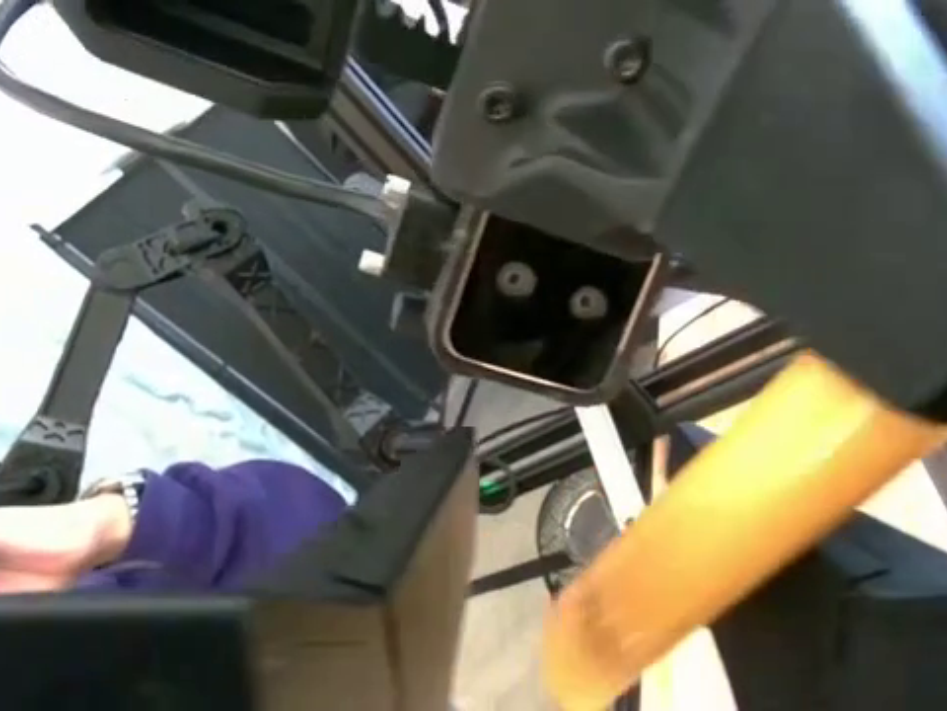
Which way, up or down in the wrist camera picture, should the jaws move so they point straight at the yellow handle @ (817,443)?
up
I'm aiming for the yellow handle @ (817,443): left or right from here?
right
